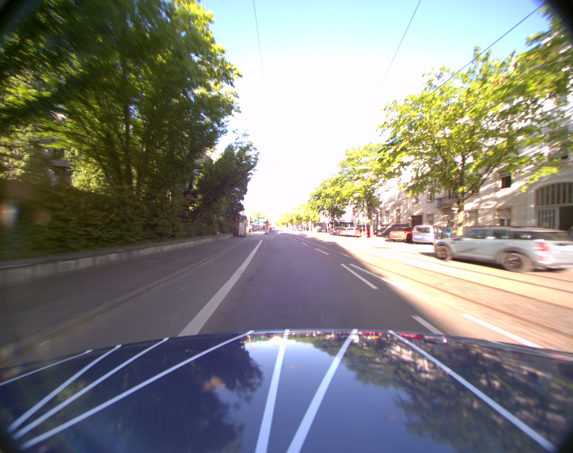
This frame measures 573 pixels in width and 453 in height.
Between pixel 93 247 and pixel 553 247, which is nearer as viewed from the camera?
pixel 553 247

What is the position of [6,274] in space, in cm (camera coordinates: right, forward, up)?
(-636, 455, -102)

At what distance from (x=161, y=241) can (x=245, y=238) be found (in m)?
14.5

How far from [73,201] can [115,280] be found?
10.0 ft

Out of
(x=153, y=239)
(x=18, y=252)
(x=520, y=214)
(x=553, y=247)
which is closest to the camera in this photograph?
(x=18, y=252)

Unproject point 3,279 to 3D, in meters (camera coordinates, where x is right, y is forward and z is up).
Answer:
(-6.39, 4.53, -1.15)

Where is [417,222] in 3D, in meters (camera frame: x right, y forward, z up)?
(17.12, 26.61, 0.83)

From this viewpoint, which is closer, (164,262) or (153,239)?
(164,262)

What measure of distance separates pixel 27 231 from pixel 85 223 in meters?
1.26

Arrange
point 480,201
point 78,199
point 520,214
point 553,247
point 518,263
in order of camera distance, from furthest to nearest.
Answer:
point 480,201
point 520,214
point 78,199
point 518,263
point 553,247

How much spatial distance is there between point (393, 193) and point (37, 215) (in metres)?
35.4

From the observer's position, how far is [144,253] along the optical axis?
8981 mm

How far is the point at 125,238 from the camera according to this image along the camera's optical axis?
846 centimetres

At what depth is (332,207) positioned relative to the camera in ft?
132

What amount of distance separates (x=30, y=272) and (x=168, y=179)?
5.88 meters

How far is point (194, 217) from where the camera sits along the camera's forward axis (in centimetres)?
1534

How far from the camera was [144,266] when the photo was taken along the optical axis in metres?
7.91

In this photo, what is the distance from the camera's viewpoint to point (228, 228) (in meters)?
24.9

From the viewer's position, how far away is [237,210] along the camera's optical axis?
2697 centimetres

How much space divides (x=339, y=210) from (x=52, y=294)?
40078 millimetres

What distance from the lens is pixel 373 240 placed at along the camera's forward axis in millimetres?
26630

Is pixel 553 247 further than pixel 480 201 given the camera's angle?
No

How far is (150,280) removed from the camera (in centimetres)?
604
